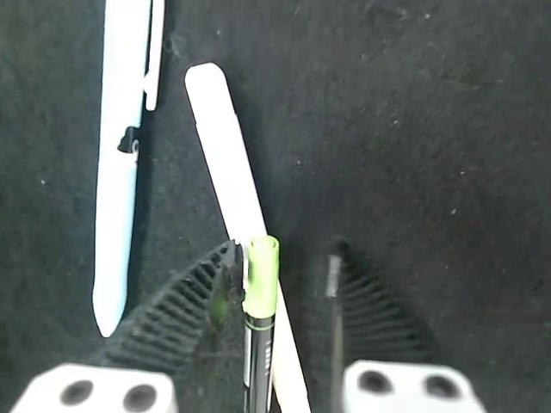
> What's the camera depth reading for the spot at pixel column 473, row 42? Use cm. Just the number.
11.4
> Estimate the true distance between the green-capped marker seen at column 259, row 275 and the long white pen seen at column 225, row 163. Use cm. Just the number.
3.7
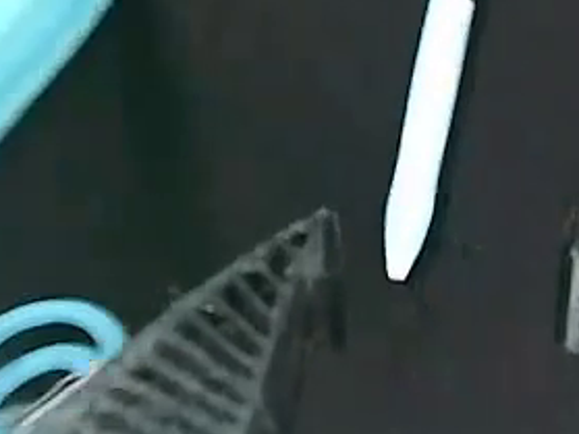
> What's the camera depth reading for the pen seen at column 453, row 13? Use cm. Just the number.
23.9
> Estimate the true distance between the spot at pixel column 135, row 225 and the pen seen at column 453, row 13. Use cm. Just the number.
9.8
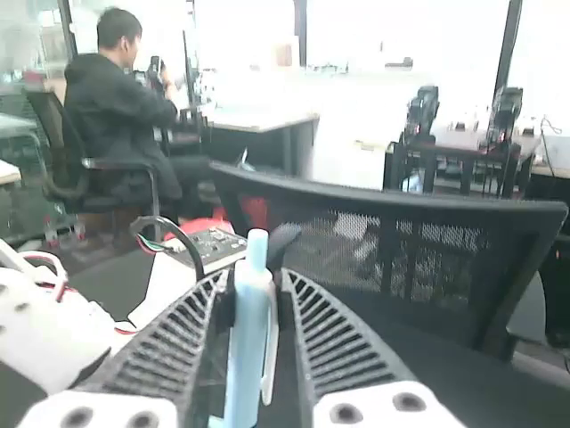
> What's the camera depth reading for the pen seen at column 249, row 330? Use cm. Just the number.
12.6
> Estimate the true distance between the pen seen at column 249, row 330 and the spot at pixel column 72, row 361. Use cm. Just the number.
6.8
